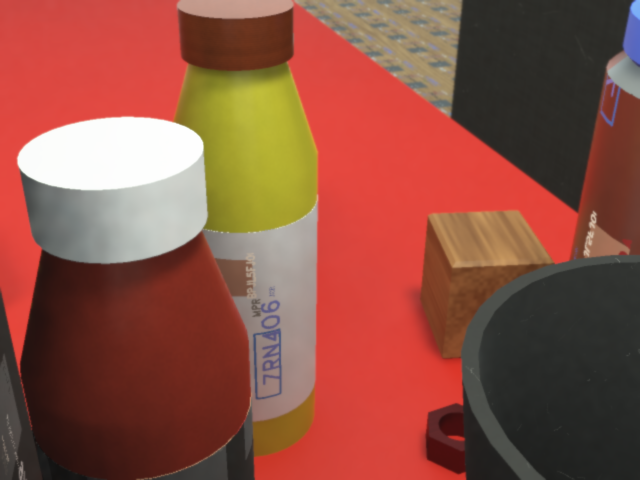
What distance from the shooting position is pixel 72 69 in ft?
1.963

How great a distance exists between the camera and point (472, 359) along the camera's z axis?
13.8 cm

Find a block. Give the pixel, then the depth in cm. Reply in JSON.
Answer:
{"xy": [472, 267], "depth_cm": 28.0}

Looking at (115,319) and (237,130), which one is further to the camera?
(237,130)

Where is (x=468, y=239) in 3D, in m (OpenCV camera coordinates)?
(0.055, 0.000, 0.294)

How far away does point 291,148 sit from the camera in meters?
0.213

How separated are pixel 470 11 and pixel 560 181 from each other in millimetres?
268

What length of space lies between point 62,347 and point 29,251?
249mm

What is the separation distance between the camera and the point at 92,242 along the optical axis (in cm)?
12.5

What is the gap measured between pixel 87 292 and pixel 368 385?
0.172m

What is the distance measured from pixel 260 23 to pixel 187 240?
0.271 feet

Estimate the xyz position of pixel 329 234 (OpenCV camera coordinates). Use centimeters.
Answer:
(0.5, -0.3, 38.3)

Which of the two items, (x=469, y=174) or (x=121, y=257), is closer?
(x=121, y=257)

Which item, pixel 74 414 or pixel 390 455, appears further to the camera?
pixel 390 455

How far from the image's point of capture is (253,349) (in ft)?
0.769

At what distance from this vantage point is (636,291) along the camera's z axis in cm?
17.0

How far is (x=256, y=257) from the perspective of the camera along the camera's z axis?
0.219 meters

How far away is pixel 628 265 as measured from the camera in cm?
16.8
